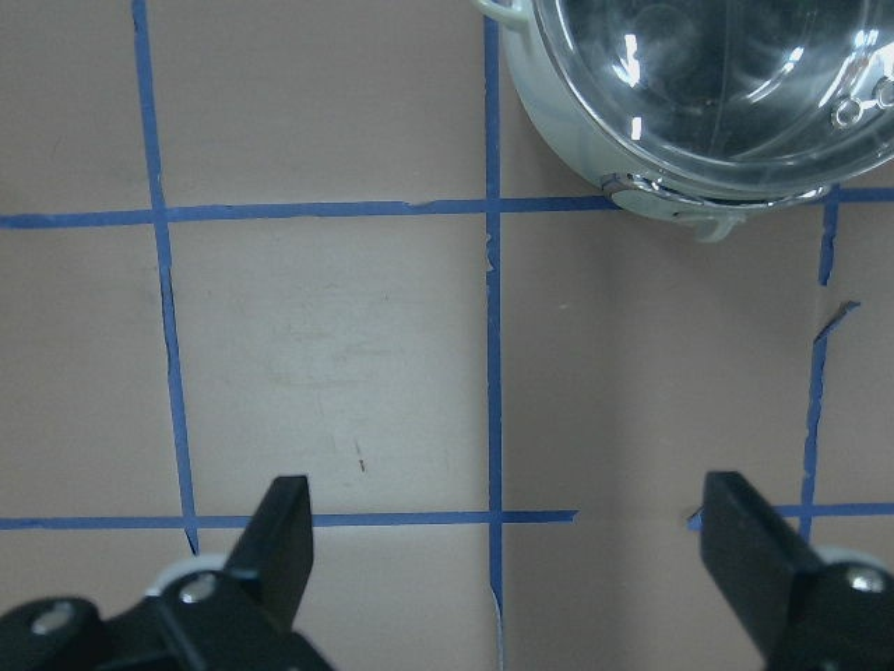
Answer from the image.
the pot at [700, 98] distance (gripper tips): 0.339 m
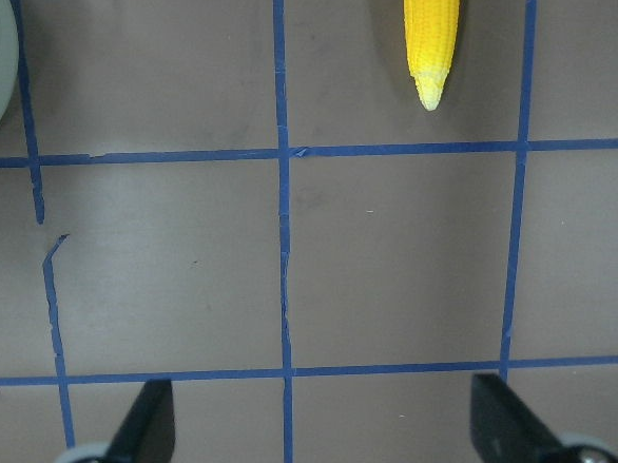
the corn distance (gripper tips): 0.360 m
